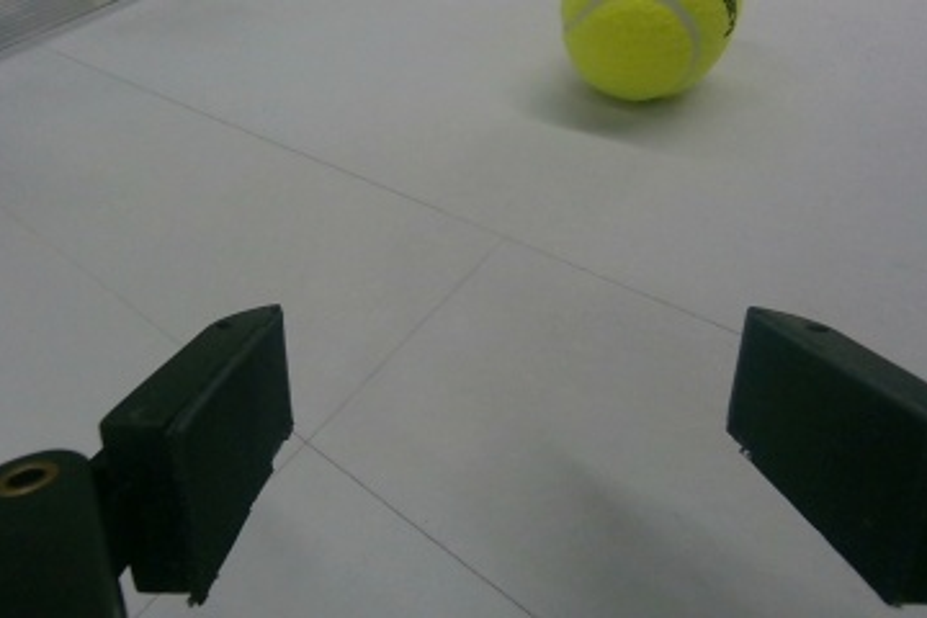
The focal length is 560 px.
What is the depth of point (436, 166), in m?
0.221
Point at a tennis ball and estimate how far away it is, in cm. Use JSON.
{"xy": [645, 45], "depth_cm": 20.0}
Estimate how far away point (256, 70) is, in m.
0.291
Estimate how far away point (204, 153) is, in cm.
24.3
